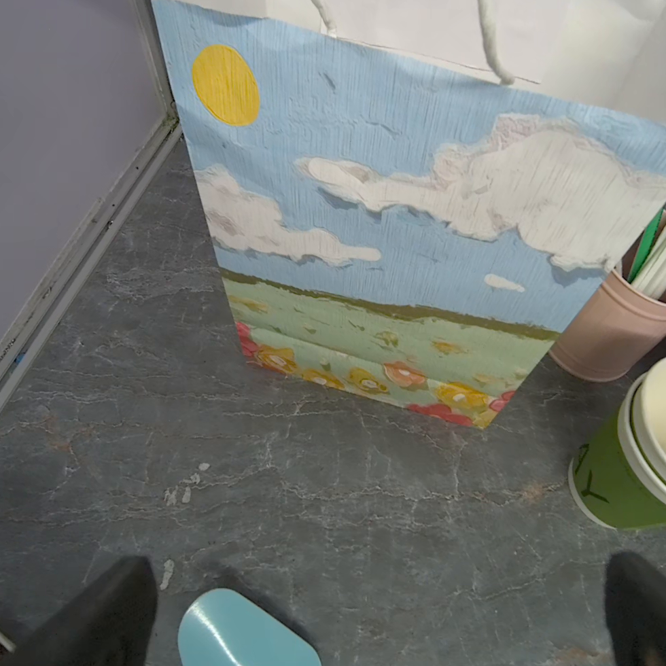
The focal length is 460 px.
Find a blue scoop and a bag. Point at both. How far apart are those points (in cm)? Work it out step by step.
Blue scoop: at (250, 664), depth ≈ 27.9 cm
Bag: at (445, 130), depth ≈ 17.8 cm
Offset in the image plane ≈ 28.4 cm
Depth offset = 27.9 − 17.8 = 10.1 cm
Straight-line distance = √(offset in the image plane² + depth offset²) = √(28.4² + 10.1²) = 30.1 cm
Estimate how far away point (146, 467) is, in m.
0.343
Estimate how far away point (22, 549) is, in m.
0.310
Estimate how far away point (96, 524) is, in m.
0.321
